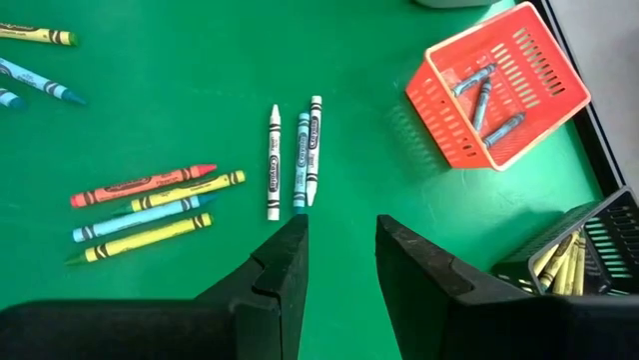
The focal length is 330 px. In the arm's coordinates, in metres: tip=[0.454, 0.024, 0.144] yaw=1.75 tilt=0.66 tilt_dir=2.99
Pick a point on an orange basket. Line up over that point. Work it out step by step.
Orange basket: pixel (540, 89)
Going straight down, the gripper lands at: (287, 250)
Error right in the picture ≈ 0.255 m
Error up in the picture ≈ 0.162 m
Picture right, in the arm's axes = (cos(yaw), sin(yaw)) = (cos(1.75), sin(1.75)) = (-0.178, 0.984)
Picture up, in the arm's axes = (-sin(yaw), cos(yaw)) = (-0.984, -0.178)
Move = error right × picture right + error up × picture up = 0.255 × (-0.178, 0.984) + 0.162 × (-0.984, -0.178) = (-0.205, 0.222) m
Goal = tip + move = (0.454, 0.024) + (-0.205, 0.222) = (0.249, 0.246) m
Length of the move = √((-0.205)² + 0.222²) = 0.302 m
Lined up before moving (within 0.02 m)? 0.302 ≥ 0.02, so no
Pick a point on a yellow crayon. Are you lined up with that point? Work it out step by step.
Yellow crayon: pixel (143, 239)
Going straight down, the gripper lands at: (287, 250)
Error right in the picture ≈ -0.097 m
Error up in the picture ≈ 0.005 m
Picture right, in the arm's axes = (cos(yaw), sin(yaw)) = (cos(1.75), sin(1.75)) = (-0.178, 0.984)
Picture up, in the arm's axes = (-sin(yaw), cos(yaw)) = (-0.984, -0.178)
Move = error right × picture right + error up × picture up = -0.097 × (-0.178, 0.984) + 0.005 × (-0.984, -0.178) = (0.012, -0.096) m
Goal = tip + move = (0.454, 0.024) + (0.012, -0.096) = (0.466, -0.072) m
Length of the move = √(0.012² + (-0.096)²) = 0.097 m
Lined up (within 0.02 m)? 0.097 ≥ 0.02, so no
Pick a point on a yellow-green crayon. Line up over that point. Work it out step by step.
Yellow-green crayon: pixel (234, 178)
Going straight down, the gripper lands at: (287, 250)
Error right in the picture ≈ -0.042 m
Error up in the picture ≈ 0.050 m
Picture right, in the arm's axes = (cos(yaw), sin(yaw)) = (cos(1.75), sin(1.75)) = (-0.178, 0.984)
Picture up, in the arm's axes = (-sin(yaw), cos(yaw)) = (-0.984, -0.178)
Move = error right × picture right + error up × picture up = -0.042 × (-0.178, 0.984) + 0.050 × (-0.984, -0.178) = (-0.042, -0.050) m
Goal = tip + move = (0.454, 0.024) + (-0.042, -0.050) = (0.412, -0.026) m
Length of the move = √((-0.042)² + (-0.050)²) = 0.065 m
Lined up before moving (within 0.02 m)? 0.065 ≥ 0.02, so no
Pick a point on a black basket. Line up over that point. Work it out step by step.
Black basket: pixel (609, 216)
Going straight down, the gripper lands at: (287, 250)
Error right in the picture ≈ 0.316 m
Error up in the picture ≈ 0.034 m
Picture right, in the arm's axes = (cos(yaw), sin(yaw)) = (cos(1.75), sin(1.75)) = (-0.178, 0.984)
Picture up, in the arm's axes = (-sin(yaw), cos(yaw)) = (-0.984, -0.178)
Move = error right × picture right + error up × picture up = 0.316 × (-0.178, 0.984) + 0.034 × (-0.984, -0.178) = (-0.090, 0.305) m
Goal = tip + move = (0.454, 0.024) + (-0.090, 0.305) = (0.364, 0.329) m
Length of the move = √((-0.090)² + 0.305²) = 0.318 m
Lined up before moving (within 0.02 m)? 0.318 ≥ 0.02, so no
